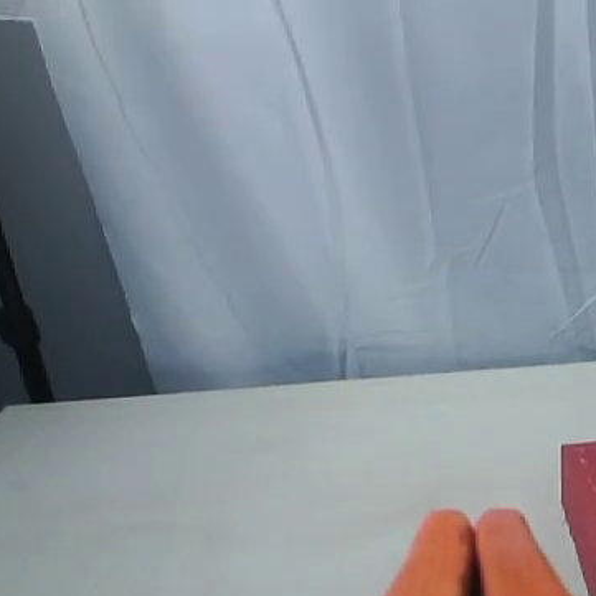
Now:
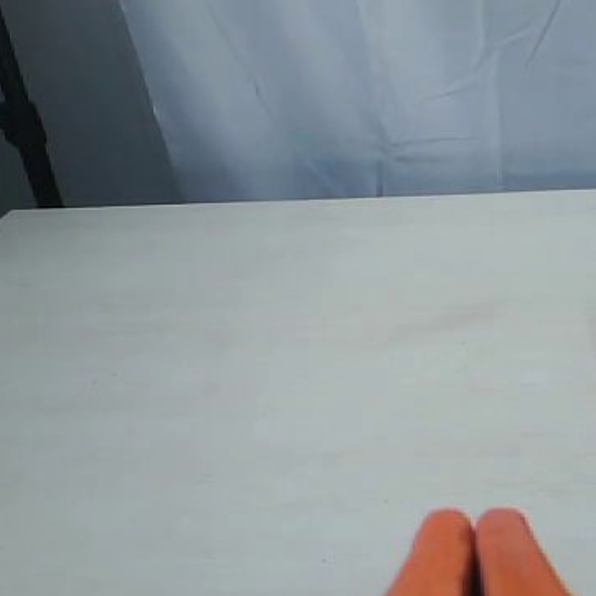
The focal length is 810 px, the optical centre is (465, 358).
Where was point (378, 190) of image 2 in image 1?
[342, 375]
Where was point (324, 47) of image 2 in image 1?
[296, 258]
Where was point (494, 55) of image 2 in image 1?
[444, 261]
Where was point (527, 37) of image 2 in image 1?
[472, 246]
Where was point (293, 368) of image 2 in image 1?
[275, 564]
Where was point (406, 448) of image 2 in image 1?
out of view
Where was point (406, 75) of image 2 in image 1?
[369, 279]
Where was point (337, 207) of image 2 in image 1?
[309, 394]
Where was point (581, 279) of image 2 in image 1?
[528, 463]
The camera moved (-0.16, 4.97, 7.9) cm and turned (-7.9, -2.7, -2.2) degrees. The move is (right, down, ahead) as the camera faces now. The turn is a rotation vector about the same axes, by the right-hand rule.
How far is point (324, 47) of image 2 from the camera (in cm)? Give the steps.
In image 1: (296, 258)
Lens distortion: small
Without the rotation = (296, 258) rotated by (7.9, 2.7, 2.2) degrees = (338, 137)
Parallax in y = 137 - 47 = 90 px
Pixels from centre = 137 - 358 = -221 px
Depth = (focal length * move down - pixels from centre * move ahead) / parallax = (810 * 4.97 - (-221) * 7.9) / 90 = (4025.7 - (-1745.9)) / 90 = 5771.6 / 90 = 64.1 cm
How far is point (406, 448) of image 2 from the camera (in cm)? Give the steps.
In image 1: out of view, so can't triangulate
Estimated depth ~ 40.8 cm
